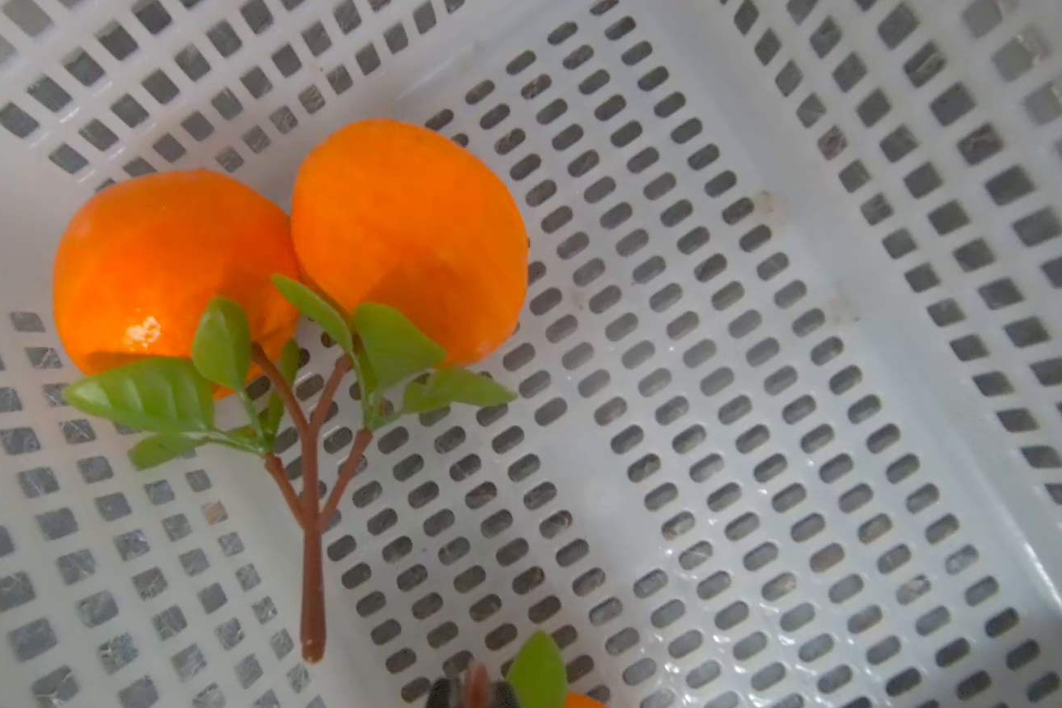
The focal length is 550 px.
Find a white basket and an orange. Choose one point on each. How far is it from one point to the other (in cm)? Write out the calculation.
White basket: pixel (873, 489), depth: about 16.2 cm
Orange: pixel (410, 234), depth: about 13.0 cm
Gap across the image: about 14.6 cm
Depth gap = 16.2 - 13.0 = 3.2 cm
Total distance = sqrt(gap across the image^2 + depth gap^2) = sqrt(14.6^2 + 3.2^2) = 14.9 cm
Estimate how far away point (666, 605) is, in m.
0.173
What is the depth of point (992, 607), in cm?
15.8
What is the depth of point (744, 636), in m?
0.166
